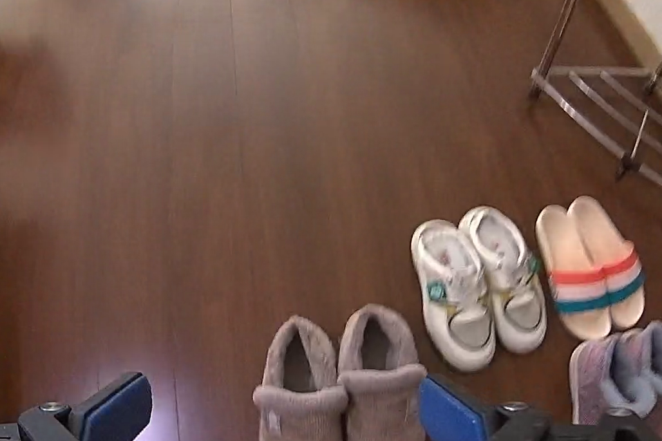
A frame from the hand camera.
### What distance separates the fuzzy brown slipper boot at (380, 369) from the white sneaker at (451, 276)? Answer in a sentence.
Measured in 3D, the distance from the fuzzy brown slipper boot at (380, 369) to the white sneaker at (451, 276) is 6.8 in.

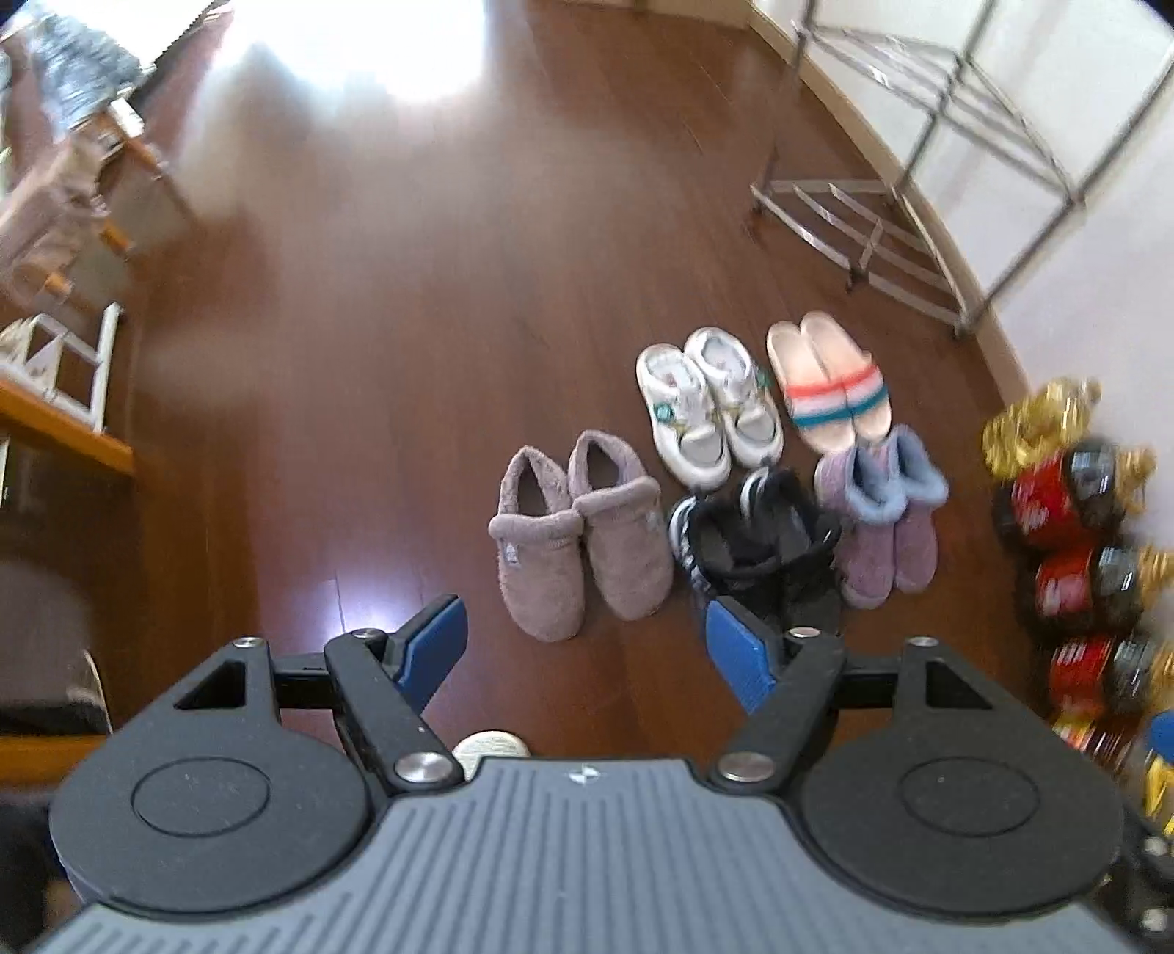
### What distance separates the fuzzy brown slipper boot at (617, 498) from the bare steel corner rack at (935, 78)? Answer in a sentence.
Measured in 3D, the distance from the fuzzy brown slipper boot at (617, 498) to the bare steel corner rack at (935, 78) is 40.0 in.

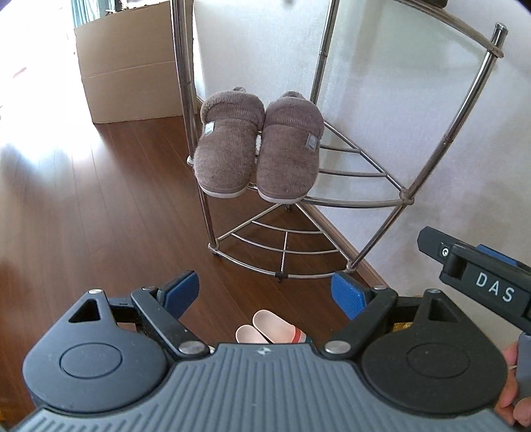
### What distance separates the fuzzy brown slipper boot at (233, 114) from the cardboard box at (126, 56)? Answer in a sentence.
Measured in 3D, the distance from the fuzzy brown slipper boot at (233, 114) to the cardboard box at (126, 56) is 45.4 in.

